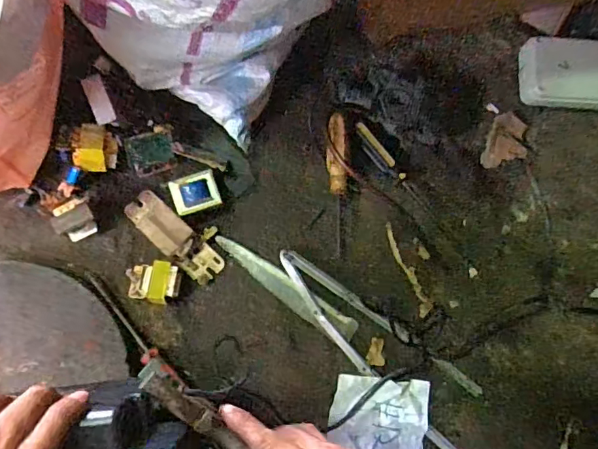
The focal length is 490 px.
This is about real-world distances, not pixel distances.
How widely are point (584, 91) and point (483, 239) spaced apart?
8.37 inches

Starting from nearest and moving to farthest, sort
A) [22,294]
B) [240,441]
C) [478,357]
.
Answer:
1. [240,441]
2. [22,294]
3. [478,357]

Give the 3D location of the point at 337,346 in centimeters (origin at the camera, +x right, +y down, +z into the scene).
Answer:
(4.4, 14.0, 56.4)

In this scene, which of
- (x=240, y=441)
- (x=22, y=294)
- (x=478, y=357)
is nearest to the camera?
(x=240, y=441)

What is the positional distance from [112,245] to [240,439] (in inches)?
12.60

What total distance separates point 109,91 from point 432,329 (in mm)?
445

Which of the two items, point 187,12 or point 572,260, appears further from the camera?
point 572,260

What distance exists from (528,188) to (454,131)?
0.117 metres

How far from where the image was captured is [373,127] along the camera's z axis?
57.3cm

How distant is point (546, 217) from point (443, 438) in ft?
0.943

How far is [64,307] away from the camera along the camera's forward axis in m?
0.521

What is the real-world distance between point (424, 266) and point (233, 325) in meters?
0.232

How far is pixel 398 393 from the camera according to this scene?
1.765 feet

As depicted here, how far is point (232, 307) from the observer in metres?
0.570

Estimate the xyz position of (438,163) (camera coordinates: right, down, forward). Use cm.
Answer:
(16.7, -7.3, 58.4)

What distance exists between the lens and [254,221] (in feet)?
1.932

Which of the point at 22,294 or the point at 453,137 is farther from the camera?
the point at 453,137

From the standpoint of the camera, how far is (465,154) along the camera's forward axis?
0.591 metres

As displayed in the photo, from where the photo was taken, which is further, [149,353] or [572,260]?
[572,260]

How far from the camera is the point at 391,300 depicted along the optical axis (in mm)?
567

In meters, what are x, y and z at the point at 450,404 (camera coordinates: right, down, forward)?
(0.175, 0.208, 0.565)

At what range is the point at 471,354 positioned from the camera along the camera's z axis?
57.3cm

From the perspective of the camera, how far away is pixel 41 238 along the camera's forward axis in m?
0.557
